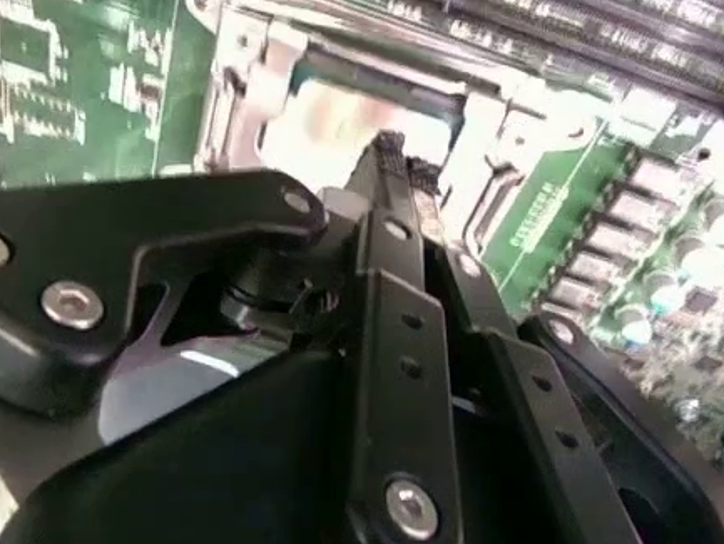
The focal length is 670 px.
Query: camera to the spot at (57, 96) distance pls
Result: The camera sees the spot at (57, 96) at a depth of 176 mm.
Query: Next: depth of the spot at (495, 183) minus depth of the spot at (714, 59).
Result: Compared with the spot at (714, 59), the spot at (495, 183) is farther from the lens by 26 mm.
Query: How far does the camera sit from the spot at (515, 34)?
Result: Measured from the camera, the spot at (515, 34) is 147 mm away.
Query: I want to know how far the spot at (629, 54) is from the spot at (495, 183).
Result: The real-world distance between the spot at (629, 54) and the spot at (495, 183) is approximately 43 mm.
Query: Looking at this photo, what's the depth of the spot at (437, 76)?
Result: The camera sees the spot at (437, 76) at a depth of 155 mm.
Query: I need to know which of the spot at (676, 479) and the spot at (629, 54) is farther from the camera.
Result: When the spot at (676, 479) and the spot at (629, 54) are compared by camera distance, the farther is the spot at (629, 54).
